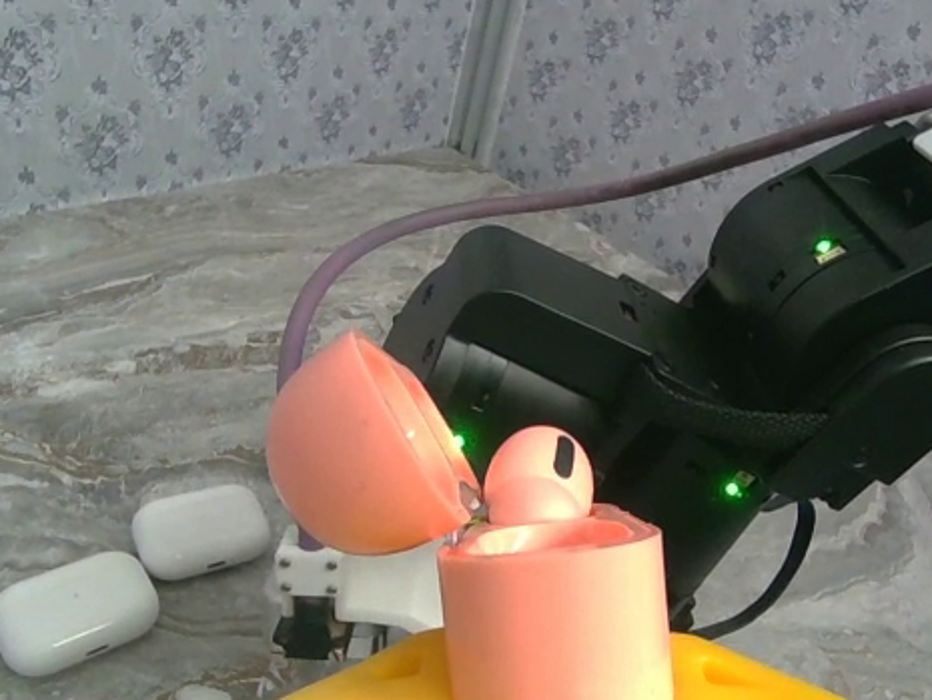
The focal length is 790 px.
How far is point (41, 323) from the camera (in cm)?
48.5
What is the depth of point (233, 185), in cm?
69.3
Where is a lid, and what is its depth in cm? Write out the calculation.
Position in the image: (357, 446)
Endpoints: (305, 361), (412, 547)
Apparent span = √((412 − 305)² + (547 − 361)²) = 215 px
Real span ≈ 1.9 cm
Distance = focal length × real span / apparent span = 790 × 1.9 / 215 = 7.0 cm
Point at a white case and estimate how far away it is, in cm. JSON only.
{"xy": [75, 610], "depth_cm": 32.4}
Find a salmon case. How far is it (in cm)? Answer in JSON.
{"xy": [552, 682], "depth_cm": 6.4}
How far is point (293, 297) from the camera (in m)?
0.582
